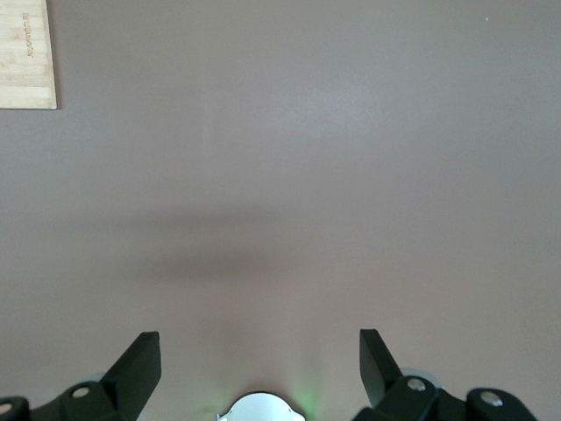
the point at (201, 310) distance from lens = 685 millimetres.
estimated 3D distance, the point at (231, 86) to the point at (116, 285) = 450 millimetres.
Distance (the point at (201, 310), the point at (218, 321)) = 43 millimetres.
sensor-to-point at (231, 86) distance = 609 millimetres.
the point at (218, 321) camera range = 690 millimetres.
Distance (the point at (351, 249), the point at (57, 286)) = 593 millimetres.
